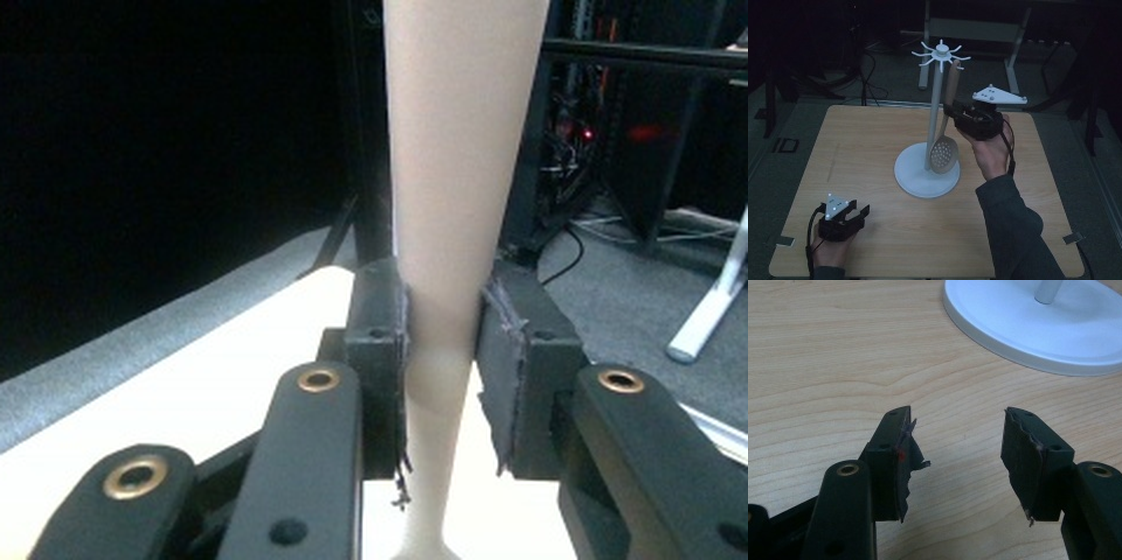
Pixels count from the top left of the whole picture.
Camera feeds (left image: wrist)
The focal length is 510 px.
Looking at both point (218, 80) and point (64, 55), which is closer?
point (64, 55)

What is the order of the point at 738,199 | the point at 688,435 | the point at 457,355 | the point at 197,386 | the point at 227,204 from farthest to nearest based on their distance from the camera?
1. the point at 738,199
2. the point at 227,204
3. the point at 197,386
4. the point at 457,355
5. the point at 688,435

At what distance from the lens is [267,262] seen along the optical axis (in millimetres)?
1838

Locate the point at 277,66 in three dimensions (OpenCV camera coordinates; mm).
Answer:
(-293, -649, 1544)

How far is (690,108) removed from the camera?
4.332 feet

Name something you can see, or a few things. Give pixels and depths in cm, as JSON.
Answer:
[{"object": "pale handle", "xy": [445, 269], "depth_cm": 8.5}]

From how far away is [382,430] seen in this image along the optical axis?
79 mm

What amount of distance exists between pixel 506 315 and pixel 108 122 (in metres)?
1.438

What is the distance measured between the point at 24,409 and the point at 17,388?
9.3cm

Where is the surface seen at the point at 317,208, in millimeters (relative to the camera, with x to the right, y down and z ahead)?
(-209, -263, 1882)

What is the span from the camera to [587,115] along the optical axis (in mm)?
1826

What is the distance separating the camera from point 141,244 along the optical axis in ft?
4.821

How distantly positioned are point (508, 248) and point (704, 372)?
70.5cm

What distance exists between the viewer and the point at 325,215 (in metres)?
1.927

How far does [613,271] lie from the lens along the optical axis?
65.53 inches

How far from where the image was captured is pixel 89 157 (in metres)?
1.283

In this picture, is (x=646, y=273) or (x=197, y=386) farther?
(x=646, y=273)

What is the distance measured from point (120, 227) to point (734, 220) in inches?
81.37
